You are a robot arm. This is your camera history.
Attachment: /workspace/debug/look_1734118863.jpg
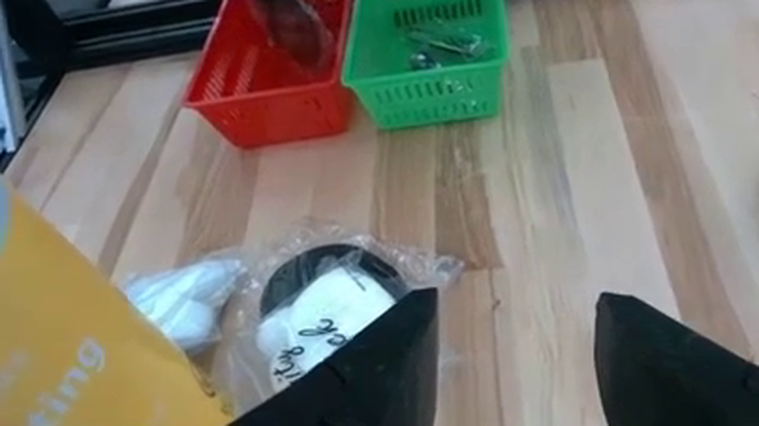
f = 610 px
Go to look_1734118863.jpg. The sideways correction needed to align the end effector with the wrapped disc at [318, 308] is 85 mm left.
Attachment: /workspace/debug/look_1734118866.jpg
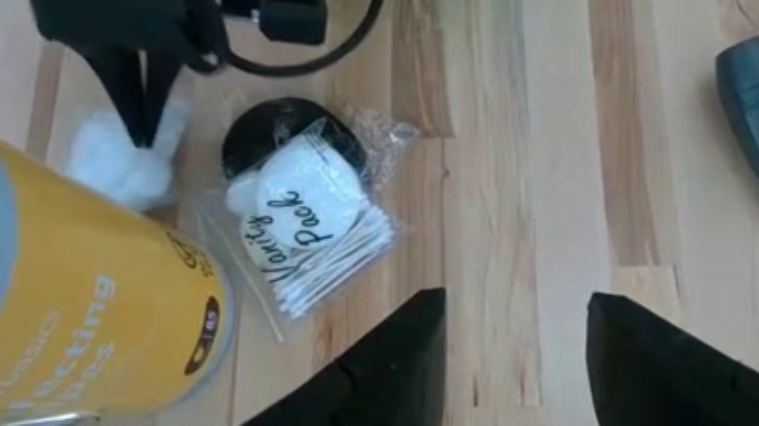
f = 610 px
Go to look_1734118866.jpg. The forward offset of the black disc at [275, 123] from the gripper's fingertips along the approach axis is 275 mm.
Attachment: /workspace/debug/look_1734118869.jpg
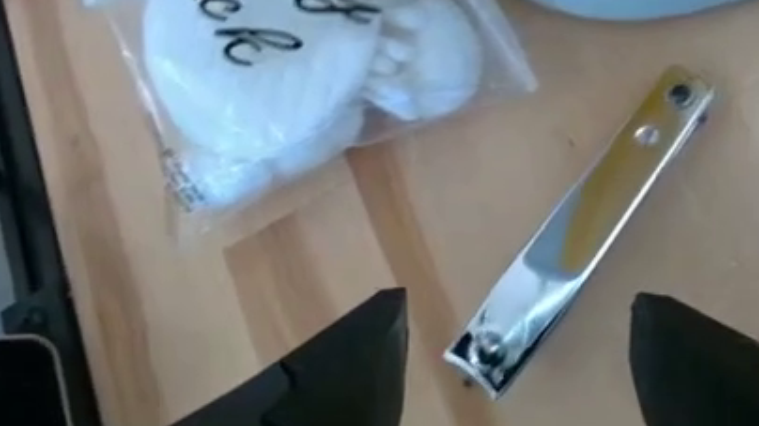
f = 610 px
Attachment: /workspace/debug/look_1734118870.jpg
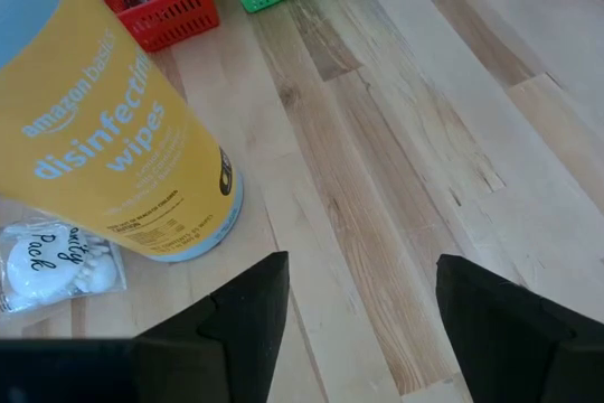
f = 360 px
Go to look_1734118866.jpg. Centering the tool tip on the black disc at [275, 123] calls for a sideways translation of 125 mm left.
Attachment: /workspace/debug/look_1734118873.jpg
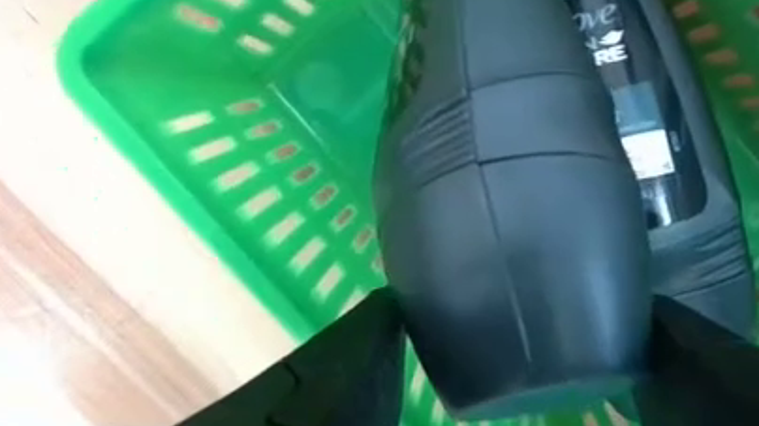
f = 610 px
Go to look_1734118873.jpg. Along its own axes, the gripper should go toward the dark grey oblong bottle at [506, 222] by 4 mm left and 24 mm up.
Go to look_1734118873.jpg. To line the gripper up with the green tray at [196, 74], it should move 66 mm left and 37 mm up.
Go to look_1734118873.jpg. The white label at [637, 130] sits 42 mm from the gripper's fingertips.
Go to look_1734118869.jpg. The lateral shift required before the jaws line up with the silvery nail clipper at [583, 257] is 15 mm right.
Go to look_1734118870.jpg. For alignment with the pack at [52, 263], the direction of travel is left.
